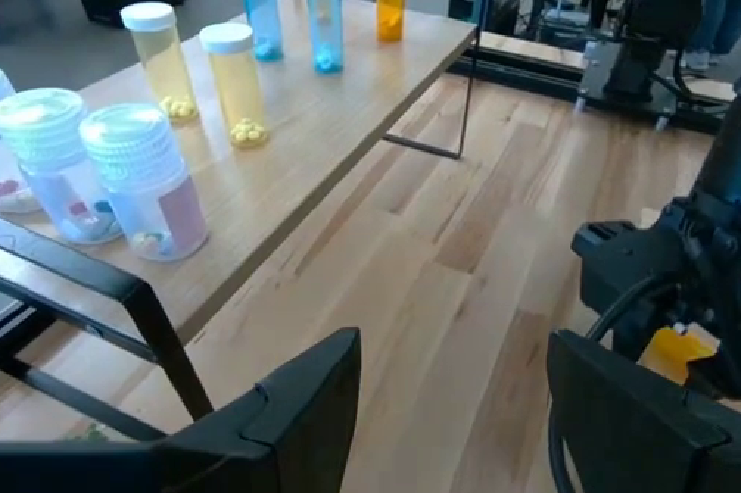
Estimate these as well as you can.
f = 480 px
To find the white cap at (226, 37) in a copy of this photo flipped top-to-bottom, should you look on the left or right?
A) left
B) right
A)
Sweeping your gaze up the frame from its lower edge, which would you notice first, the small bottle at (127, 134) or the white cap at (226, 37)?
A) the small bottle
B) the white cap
A)
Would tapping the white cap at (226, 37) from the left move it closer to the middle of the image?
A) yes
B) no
A)
